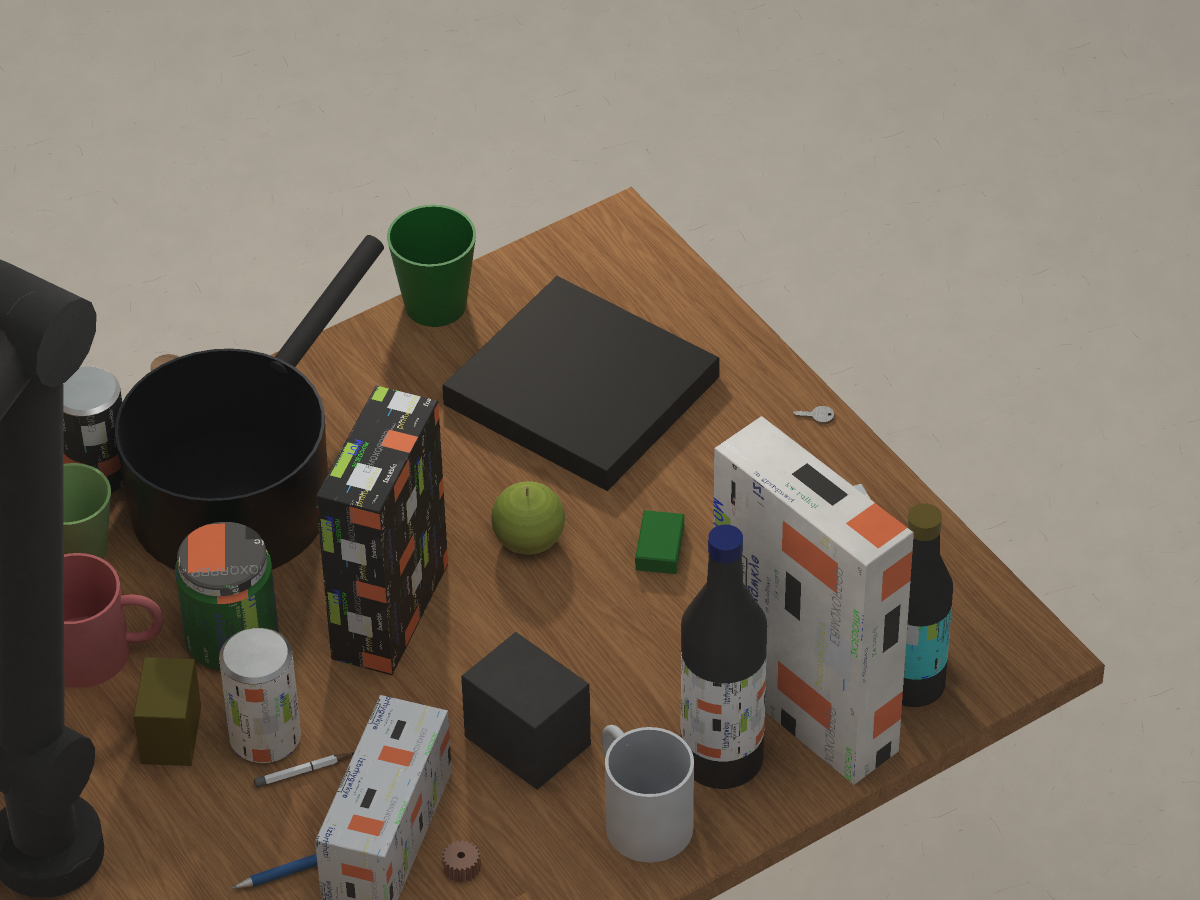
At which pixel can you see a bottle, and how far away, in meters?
(724,670), 3.462 meters

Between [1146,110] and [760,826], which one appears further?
[1146,110]

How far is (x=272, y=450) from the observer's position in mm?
3875

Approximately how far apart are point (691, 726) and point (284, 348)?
58.8 centimetres

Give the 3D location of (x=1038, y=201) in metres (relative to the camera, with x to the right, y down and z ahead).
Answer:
(0.603, -0.341, 5.409)

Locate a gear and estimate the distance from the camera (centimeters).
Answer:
(461, 861), 350.8 centimeters

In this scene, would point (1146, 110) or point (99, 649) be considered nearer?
point (99, 649)

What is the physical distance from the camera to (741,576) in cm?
341.9

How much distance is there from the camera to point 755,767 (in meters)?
3.585

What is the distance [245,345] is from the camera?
5238mm

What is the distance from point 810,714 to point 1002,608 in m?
0.258

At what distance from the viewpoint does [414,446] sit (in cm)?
357.0

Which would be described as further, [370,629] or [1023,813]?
[1023,813]

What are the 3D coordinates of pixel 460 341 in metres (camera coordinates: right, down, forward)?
(-0.141, -0.110, 3.980)

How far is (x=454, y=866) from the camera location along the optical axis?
350.4cm

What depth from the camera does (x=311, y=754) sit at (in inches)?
142.43

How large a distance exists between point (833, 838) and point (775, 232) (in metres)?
1.038

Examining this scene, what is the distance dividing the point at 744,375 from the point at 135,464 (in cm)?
61.4

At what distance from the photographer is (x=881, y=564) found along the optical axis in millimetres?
3383
